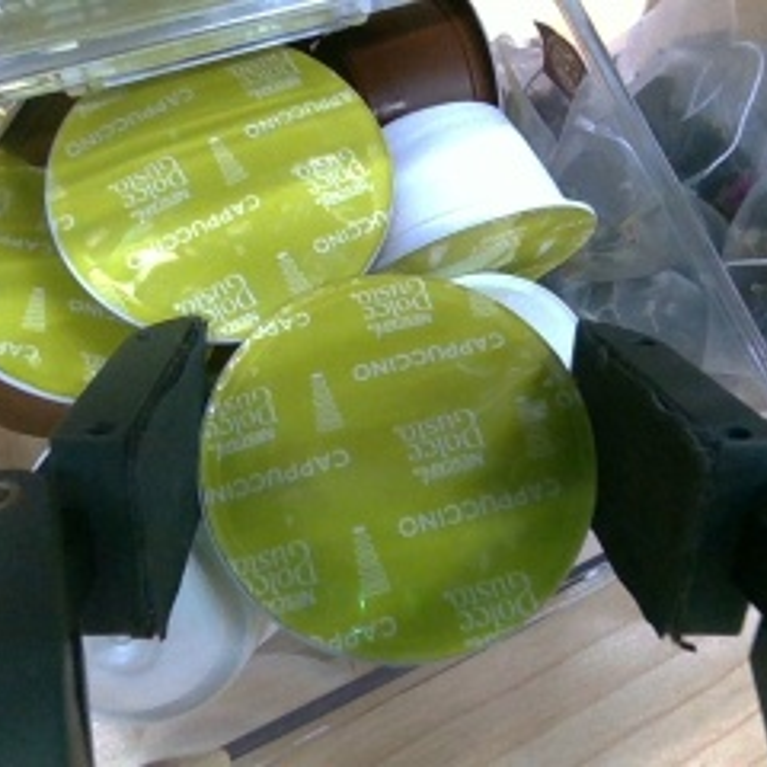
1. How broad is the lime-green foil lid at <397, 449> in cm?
4.6 centimeters
